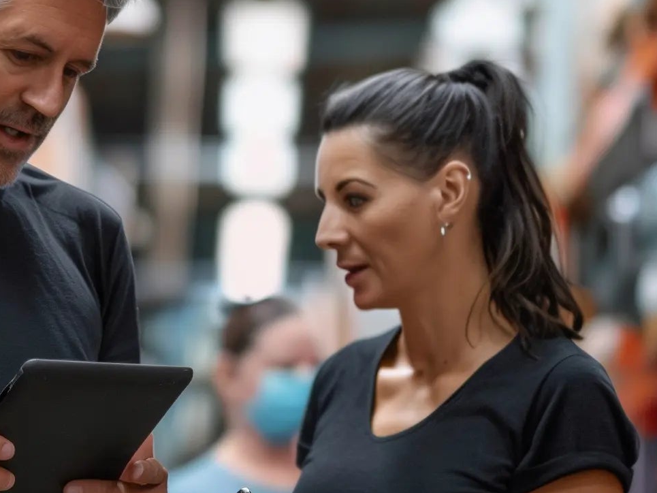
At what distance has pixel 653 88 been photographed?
6403mm

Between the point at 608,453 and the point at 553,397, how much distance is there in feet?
0.33

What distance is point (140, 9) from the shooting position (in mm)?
9794

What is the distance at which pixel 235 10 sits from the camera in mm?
10725

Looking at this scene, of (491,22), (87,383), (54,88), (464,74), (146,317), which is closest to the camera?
(87,383)

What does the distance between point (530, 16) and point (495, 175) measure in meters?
9.59

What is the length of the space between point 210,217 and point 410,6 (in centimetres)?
483

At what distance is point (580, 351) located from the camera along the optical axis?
2.60 meters

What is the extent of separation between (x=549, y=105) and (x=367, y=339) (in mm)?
6341

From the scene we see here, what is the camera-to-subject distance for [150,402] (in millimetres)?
2071

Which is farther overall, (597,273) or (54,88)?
(597,273)

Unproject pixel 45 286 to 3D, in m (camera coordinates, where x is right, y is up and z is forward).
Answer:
(-0.35, -0.05, 2.38)

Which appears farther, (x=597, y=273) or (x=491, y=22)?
(x=491, y=22)

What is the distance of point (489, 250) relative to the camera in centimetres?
275

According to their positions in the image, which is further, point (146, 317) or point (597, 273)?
point (146, 317)

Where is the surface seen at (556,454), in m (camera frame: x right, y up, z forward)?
(0.29, -0.27, 2.47)

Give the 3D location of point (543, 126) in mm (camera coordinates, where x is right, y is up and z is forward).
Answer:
(1028, 571, 9375)

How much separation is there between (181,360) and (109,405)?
1396cm

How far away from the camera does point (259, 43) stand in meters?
10.7

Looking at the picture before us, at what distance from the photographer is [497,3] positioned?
9.69m

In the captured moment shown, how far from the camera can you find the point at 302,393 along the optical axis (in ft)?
13.8

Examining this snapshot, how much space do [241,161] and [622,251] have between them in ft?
17.0

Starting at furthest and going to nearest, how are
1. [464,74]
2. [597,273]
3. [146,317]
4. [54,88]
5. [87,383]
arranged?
[146,317] > [597,273] > [464,74] > [54,88] > [87,383]
